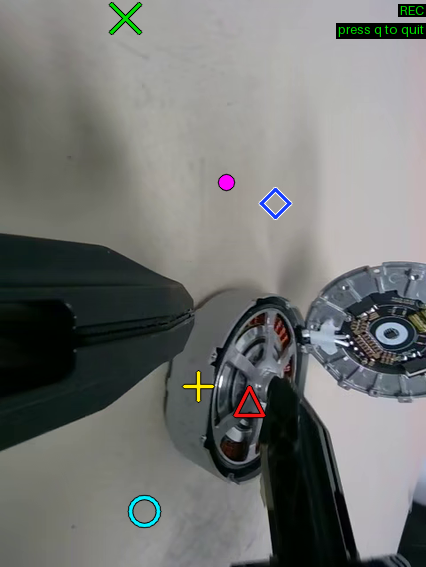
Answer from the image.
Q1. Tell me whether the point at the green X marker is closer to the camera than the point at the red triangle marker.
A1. Yes.

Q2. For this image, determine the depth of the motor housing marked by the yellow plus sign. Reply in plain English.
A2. The motor housing marked by the yellow plus sign appears at a camera distance of 14.9 cm.

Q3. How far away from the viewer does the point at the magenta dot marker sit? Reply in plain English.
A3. Along the camera's viewing axis, the point at the magenta dot marker is 17.9 cm out.

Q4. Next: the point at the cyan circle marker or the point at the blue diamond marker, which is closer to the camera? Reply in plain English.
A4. Comparing the point at the cyan circle marker with the point at the blue diamond marker, the nearer to the camera is the point at the cyan circle marker.

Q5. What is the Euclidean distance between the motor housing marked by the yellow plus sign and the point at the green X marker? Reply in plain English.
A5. The 3D distance between the motor housing marked by the yellow plus sign and the point at the green X marker comes to 14.7 cm.

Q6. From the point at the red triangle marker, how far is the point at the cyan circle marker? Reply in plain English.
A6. The distance separating the point at the red triangle marker and the point at the cyan circle marker is roughly 7.0 cm.

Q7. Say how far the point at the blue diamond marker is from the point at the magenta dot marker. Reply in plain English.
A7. The distance of the point at the blue diamond marker from the point at the magenta dot marker is about 4.8 cm.

